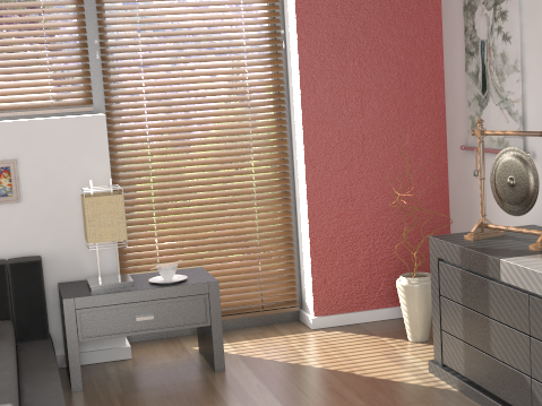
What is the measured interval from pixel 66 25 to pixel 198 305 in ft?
5.12

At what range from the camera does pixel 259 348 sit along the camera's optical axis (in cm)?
495

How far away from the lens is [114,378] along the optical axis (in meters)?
4.61

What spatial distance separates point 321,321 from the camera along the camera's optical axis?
527 centimetres

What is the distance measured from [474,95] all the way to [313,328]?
145 centimetres

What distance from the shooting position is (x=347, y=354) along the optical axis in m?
4.75

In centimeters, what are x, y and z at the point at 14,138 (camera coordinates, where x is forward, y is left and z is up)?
(470, 120, 30)

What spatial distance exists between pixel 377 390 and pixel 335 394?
18 cm

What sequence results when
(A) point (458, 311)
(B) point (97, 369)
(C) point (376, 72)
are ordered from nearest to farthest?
(A) point (458, 311) → (B) point (97, 369) → (C) point (376, 72)

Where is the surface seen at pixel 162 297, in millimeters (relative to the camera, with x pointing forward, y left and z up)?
(4501, 488, -427)

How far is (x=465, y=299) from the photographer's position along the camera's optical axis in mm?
4001

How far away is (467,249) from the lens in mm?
3940

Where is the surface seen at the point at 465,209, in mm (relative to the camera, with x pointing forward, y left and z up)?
(5222, -1014, -36)

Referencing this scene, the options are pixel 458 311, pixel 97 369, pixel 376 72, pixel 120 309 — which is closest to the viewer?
pixel 458 311

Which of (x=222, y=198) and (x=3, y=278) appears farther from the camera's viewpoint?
(x=222, y=198)

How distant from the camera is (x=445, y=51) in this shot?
529 cm

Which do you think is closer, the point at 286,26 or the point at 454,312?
the point at 454,312

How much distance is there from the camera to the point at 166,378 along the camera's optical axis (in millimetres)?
4554

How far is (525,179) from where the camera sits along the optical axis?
3.92 m

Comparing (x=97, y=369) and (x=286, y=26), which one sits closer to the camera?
(x=97, y=369)

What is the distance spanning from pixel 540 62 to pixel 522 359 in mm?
1433

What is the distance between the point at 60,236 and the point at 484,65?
2.19 meters

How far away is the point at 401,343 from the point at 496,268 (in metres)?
1.26
